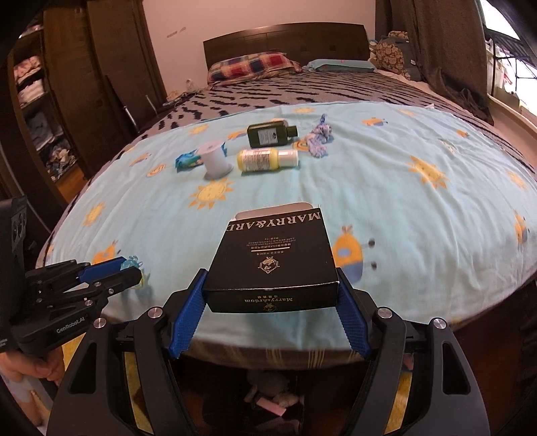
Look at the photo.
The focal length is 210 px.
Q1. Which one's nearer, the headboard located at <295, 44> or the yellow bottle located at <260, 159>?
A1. The yellow bottle

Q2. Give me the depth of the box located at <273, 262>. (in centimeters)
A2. 10.9 cm

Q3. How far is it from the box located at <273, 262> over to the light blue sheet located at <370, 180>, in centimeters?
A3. 17.0 cm

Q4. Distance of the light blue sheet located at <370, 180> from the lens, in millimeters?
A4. 214 mm

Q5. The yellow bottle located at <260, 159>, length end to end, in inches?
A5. 3.3 in

